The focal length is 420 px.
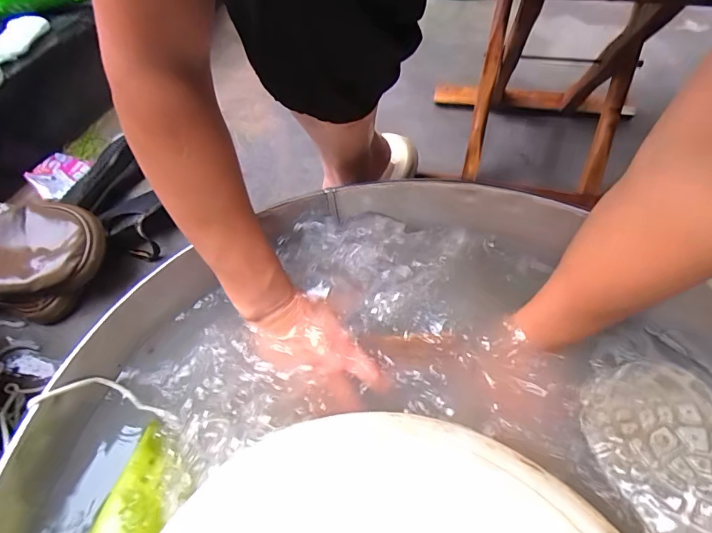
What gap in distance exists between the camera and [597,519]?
0.28 meters

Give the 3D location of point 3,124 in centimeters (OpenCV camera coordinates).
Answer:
(-61.5, -24.6, 67.7)

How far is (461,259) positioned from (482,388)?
13.1 centimetres

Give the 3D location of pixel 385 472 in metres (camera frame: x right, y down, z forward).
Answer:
(0.020, 0.149, 0.320)

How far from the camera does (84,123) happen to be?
80.6 cm

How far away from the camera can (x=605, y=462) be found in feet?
1.13

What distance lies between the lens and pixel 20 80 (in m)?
0.69

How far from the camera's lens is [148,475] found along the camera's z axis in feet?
1.08

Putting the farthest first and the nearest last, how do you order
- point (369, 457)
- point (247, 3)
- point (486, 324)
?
point (486, 324) → point (369, 457) → point (247, 3)

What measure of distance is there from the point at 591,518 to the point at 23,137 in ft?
3.10

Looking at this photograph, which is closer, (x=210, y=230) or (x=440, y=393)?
(x=210, y=230)

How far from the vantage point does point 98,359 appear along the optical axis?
37.0cm

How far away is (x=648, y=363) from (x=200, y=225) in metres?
0.38

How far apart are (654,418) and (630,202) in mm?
176

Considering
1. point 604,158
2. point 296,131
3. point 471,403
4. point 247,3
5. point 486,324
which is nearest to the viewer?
point 247,3

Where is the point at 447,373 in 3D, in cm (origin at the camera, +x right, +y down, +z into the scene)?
(7.7, 9.2, 38.0)

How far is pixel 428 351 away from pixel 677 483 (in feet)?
0.61

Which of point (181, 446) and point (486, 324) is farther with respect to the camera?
point (486, 324)

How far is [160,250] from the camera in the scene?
627 millimetres

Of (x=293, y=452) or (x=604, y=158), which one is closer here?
(x=293, y=452)

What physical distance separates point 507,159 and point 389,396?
50.9 cm

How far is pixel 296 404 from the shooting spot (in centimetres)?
35.7

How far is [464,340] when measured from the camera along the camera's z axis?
39.6 centimetres
